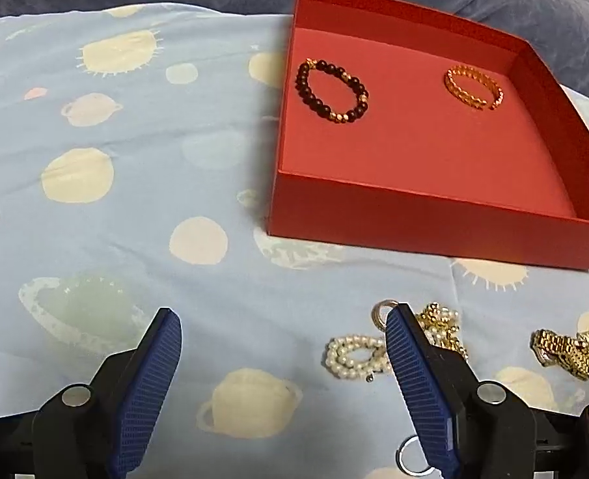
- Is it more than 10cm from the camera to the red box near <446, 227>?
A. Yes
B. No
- A
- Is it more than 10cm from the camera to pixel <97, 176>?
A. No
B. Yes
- B
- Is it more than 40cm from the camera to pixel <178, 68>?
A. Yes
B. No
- B
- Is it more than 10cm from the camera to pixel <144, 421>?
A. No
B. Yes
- A
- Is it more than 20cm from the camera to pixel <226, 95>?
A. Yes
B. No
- A
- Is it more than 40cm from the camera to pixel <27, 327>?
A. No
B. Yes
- A
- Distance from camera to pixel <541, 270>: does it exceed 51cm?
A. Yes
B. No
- B
